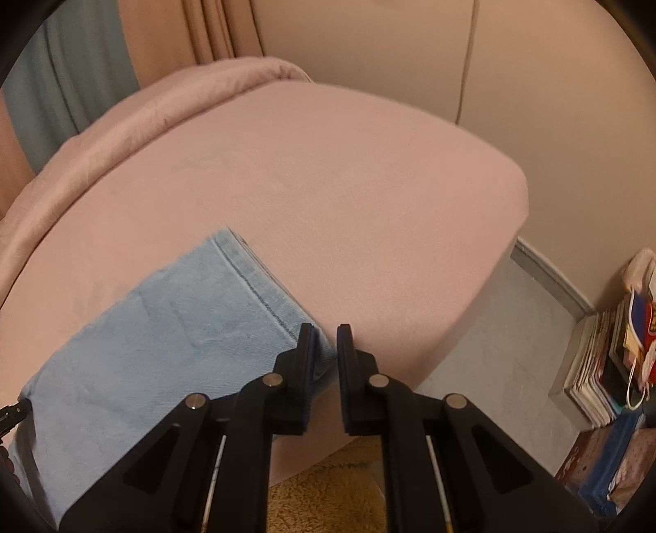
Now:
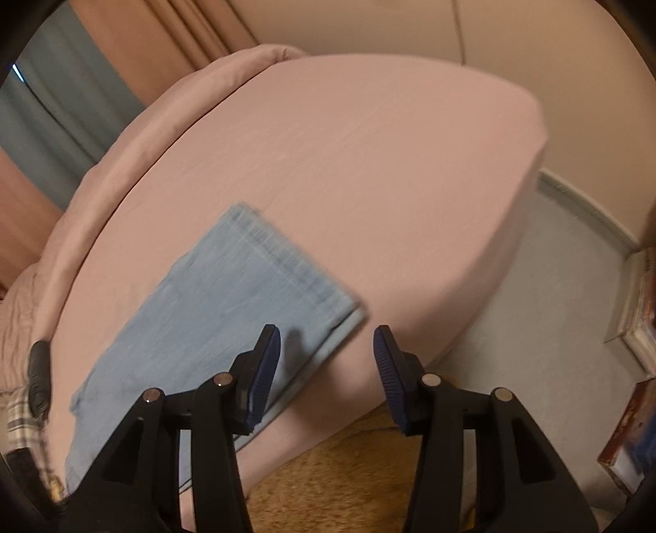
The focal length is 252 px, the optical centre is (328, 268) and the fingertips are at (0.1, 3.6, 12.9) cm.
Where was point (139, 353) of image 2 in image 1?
[101, 364]
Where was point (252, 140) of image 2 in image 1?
[248, 157]
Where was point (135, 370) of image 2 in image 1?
[95, 381]
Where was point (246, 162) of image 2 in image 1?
[239, 182]
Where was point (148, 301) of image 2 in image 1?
[114, 309]
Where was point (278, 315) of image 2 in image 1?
[257, 355]
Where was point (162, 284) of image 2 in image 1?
[133, 293]
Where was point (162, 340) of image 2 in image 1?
[131, 356]
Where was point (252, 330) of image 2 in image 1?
[230, 367]
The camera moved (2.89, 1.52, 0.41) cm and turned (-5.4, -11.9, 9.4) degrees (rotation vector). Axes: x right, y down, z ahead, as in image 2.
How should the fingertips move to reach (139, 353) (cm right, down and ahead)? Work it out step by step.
Match in image 1: (101, 364)
Lens distortion: too large to triangulate
Estimated depth ≈ 17.8 cm
Right of the camera ≈ -17.9 cm
Down from the camera ≈ 8.1 cm
From the fingertips = (right, down, depth) − fingertips = (-17.9, 8.1, 17.8) − (0.1, 3.6, 12.9) = (-18.0, 4.5, 4.9) cm
Would the fingertips close on that exact spot? no
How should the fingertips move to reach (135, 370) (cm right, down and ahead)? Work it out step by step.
Match in image 1: (95, 381)
Lens distortion: too large to triangulate
Estimated depth ≈ 17.1 cm
Right of the camera ≈ -18.4 cm
Down from the camera ≈ 9.8 cm
From the fingertips = (right, down, depth) − fingertips = (-18.4, 9.8, 17.1) − (0.1, 3.6, 12.9) = (-18.5, 6.2, 4.2) cm
Would the fingertips close on that exact spot? no
